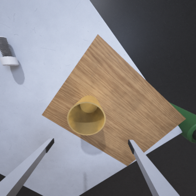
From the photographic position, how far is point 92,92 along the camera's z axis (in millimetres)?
269

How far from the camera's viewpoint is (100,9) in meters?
0.881

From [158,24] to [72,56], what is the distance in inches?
46.34

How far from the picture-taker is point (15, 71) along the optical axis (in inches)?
9.63

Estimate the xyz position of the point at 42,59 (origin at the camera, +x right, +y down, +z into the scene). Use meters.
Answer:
(-0.144, -0.100, 0.237)

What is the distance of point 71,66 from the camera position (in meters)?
0.245

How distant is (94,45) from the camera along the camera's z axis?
230 millimetres

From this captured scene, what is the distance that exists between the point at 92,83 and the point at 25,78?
0.608 feet

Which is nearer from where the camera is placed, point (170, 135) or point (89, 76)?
point (89, 76)

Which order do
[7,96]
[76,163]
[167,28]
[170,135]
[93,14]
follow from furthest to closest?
[167,28] > [76,163] > [170,135] > [7,96] > [93,14]

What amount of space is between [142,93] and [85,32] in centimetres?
22.6

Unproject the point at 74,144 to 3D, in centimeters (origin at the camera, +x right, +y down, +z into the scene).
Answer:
(-8.6, 16.8, 33.0)

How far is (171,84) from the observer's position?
1146 mm

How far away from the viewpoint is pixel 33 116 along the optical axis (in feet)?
0.947

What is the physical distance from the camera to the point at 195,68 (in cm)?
109.0

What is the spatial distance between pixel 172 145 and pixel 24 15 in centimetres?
209.3

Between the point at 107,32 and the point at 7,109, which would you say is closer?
the point at 107,32
